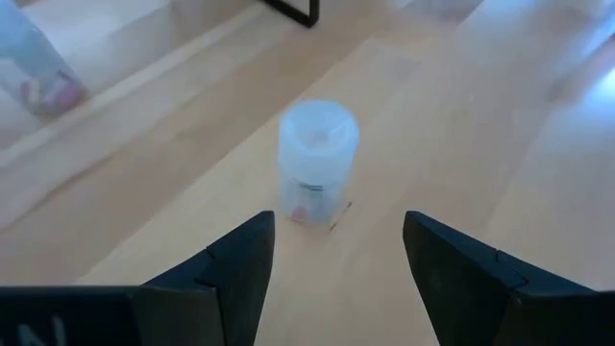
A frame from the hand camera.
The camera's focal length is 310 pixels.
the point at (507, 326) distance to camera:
0.06 m
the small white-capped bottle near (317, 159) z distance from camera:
0.12 m
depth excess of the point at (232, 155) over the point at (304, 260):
0.03 m
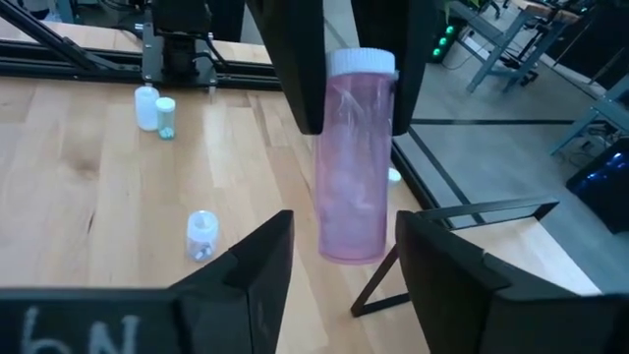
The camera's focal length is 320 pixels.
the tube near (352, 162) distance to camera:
0.09 m
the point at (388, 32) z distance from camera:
0.10 m
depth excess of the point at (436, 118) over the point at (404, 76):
2.52 m
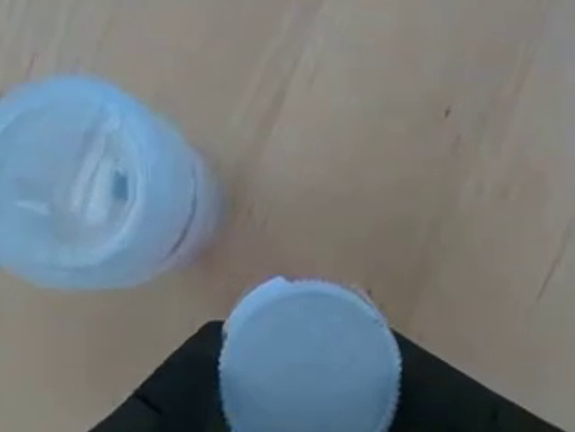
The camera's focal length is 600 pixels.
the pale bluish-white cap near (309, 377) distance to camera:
0.08 m
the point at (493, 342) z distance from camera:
0.14 m
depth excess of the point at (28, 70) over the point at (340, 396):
0.06 m
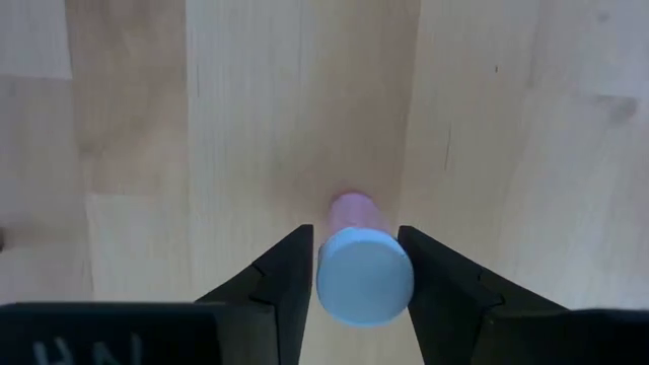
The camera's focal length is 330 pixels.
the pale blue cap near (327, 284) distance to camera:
0.08 m
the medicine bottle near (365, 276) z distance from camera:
0.08 m
